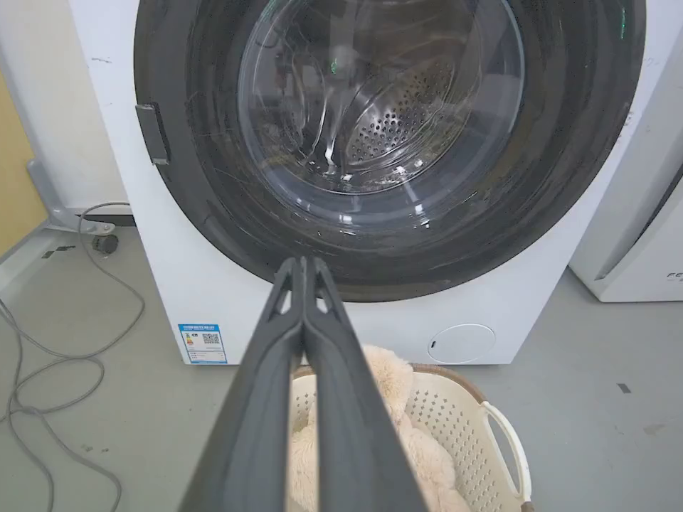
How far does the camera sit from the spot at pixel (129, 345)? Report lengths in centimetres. 68.5 cm
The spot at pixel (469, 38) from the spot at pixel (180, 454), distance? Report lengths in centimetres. 68.9 cm
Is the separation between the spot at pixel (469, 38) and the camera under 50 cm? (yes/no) yes
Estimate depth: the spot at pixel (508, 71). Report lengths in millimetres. 372 mm
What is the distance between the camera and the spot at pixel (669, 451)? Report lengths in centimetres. 58.4 cm
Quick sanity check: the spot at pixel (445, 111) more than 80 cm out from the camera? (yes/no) no
